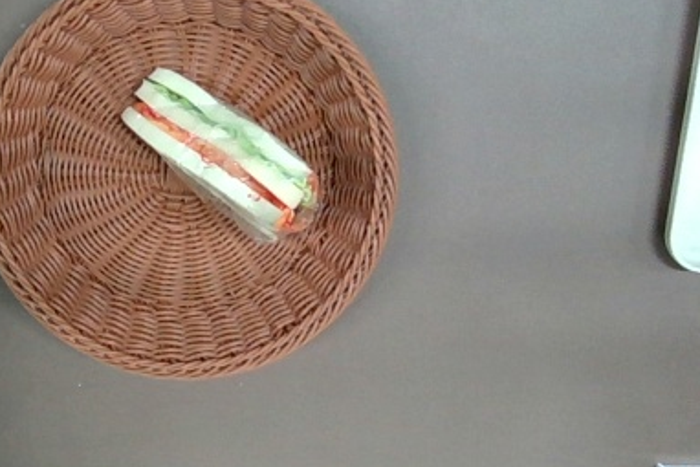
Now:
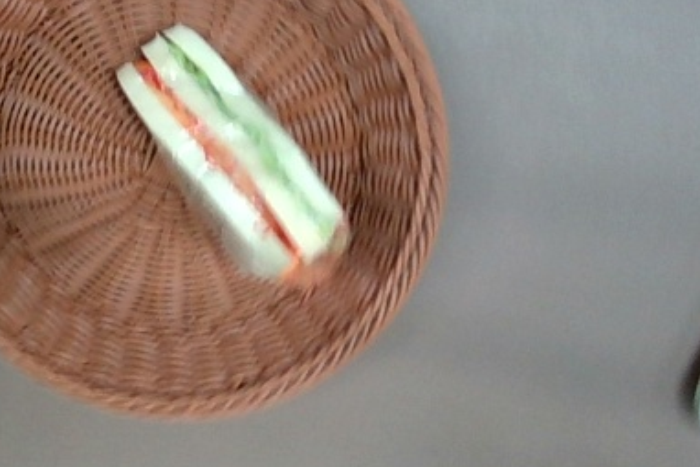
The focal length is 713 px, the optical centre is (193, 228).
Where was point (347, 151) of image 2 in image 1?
[314, 126]
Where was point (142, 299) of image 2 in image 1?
[188, 289]
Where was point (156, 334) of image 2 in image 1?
[207, 313]
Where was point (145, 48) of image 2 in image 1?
[137, 92]
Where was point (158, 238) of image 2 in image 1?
[188, 237]
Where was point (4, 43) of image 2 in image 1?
[33, 118]
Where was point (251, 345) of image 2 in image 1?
[284, 299]
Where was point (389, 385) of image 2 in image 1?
[408, 306]
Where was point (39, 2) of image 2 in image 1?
[50, 81]
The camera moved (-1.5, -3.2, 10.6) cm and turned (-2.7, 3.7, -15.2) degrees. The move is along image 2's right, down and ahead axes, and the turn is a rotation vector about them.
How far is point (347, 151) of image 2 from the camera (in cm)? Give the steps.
In image 1: (314, 126)
Lens distortion: small
Corrected for the turn = (314, 126) rotated by (2.7, -3.7, 15.2) degrees = (295, 122)
Parallax in x = 295 - 347 = -52 px
Pixels from centre = 295 - 193 = 102 px
Depth = (focal length * move right - pixels from centre * move ahead) / parallax = (713 * (-1.5) - 102 * 10.6) / (-52) = (-1069.5 - 1081.2) / (-52) = -2150.7 / (-52) = 41.4 cm
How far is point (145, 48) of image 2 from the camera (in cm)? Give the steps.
In image 1: (137, 92)
Lens distortion: small
Corrected for the turn = (137, 92) rotated by (2.7, -3.7, 15.2) degrees = (133, 40)
Parallax in x = 133 - 145 = -12 px
Pixels from centre = 133 - 193 = -60 px
Depth = (focal length * move right - pixels from centre * move ahead) / parallax = (713 * (-1.5) - (-60) * 10.6) / (-12) = (-1069.5 - (-636)) / (-12) = -433.5 / (-12) = 36.1 cm
